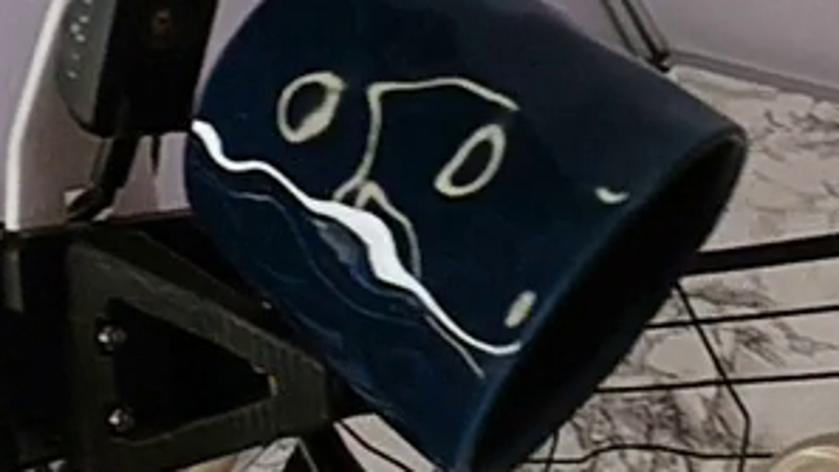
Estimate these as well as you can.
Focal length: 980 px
What width must the gripper clear to close on the navy mug in inches? Tell me briefly.
Answer:
Somewhere near 4.1 inches.
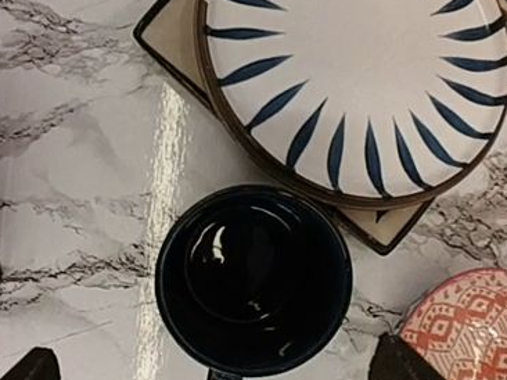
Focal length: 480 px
What width must the gripper clear to close on the dark mug located at 252,266 in inches? Tell me briefly.
Answer:
Somewhere near 3.4 inches.
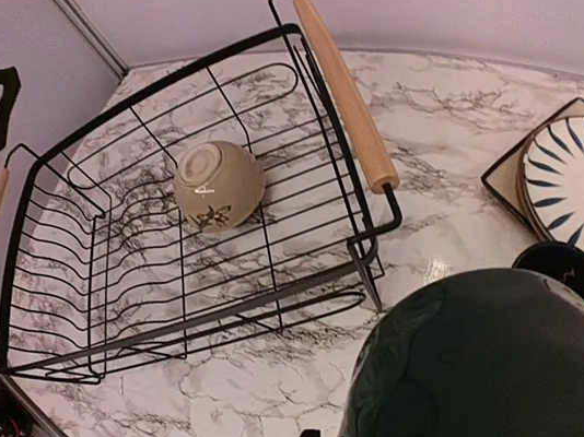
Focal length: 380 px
What width must the gripper clear to close on the bowl located at 219,179 in inches? Tell me briefly.
Answer:
Somewhere near 4.1 inches.
